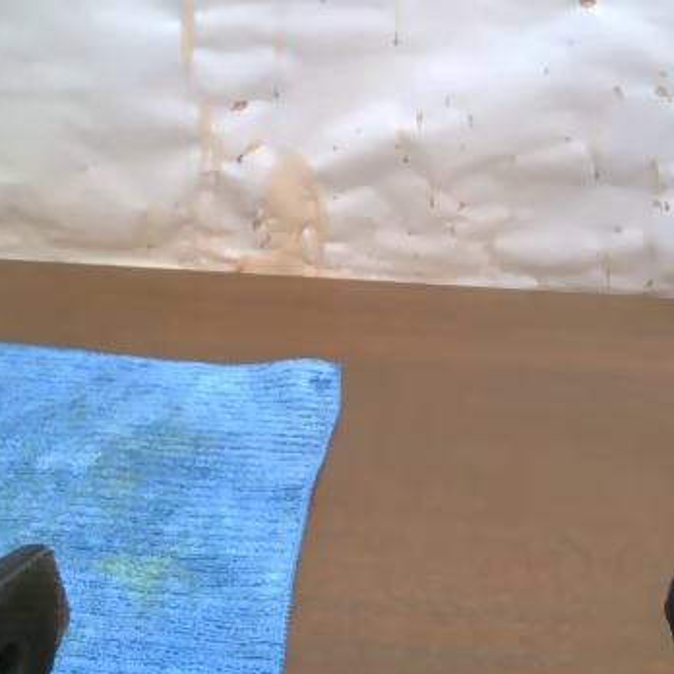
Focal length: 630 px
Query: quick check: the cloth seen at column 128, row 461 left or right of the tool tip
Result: Left
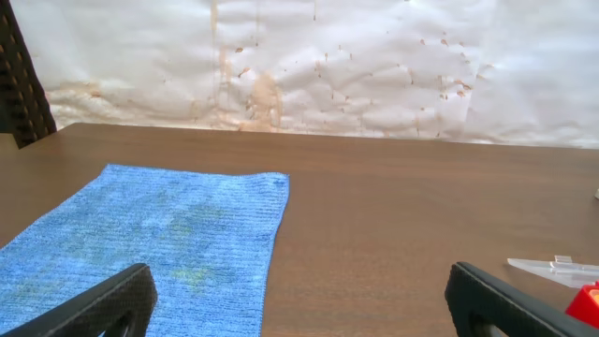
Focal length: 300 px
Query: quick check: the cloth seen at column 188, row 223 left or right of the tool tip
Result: Left
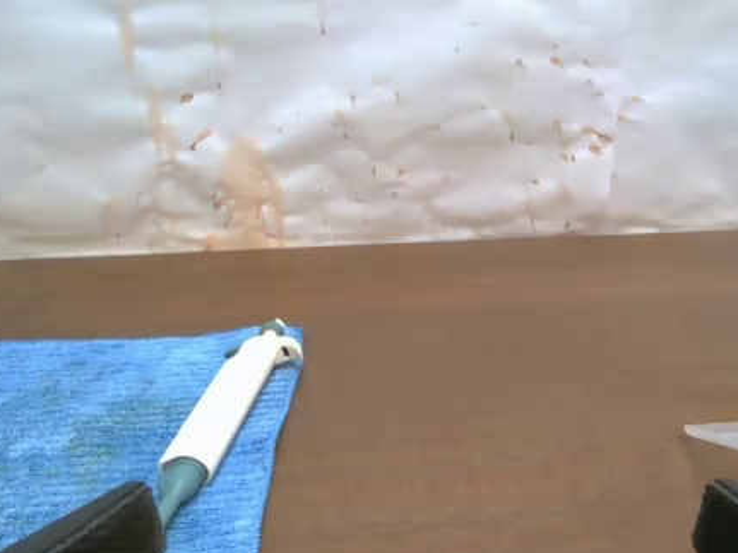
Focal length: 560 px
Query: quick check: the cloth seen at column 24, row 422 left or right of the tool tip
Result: Left
